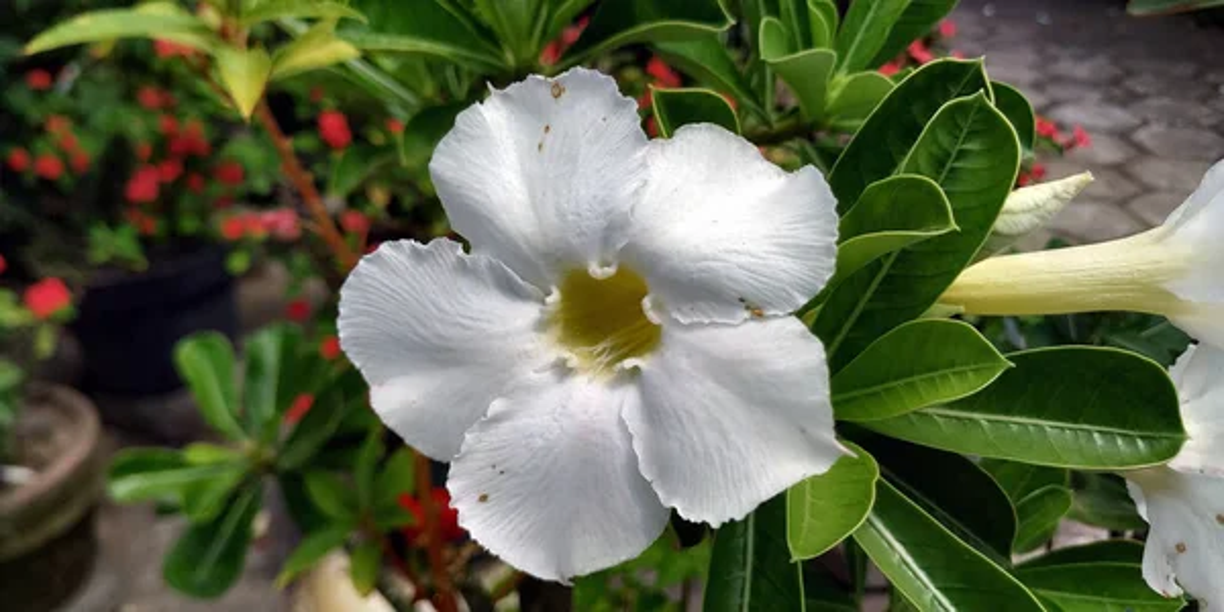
The flower petal at 437,337 appears at a camera distance of 229 mm.
The flower petal at 437,337 is roughly 32 mm across.
The true width of the dark green leaf at 1057,413 is 18 mm.
Of the stem at 307,190 and the dark green leaf at 1057,413, the more distant from the viewpoint is the stem.
The depth of the yellow flower center is 245 mm.
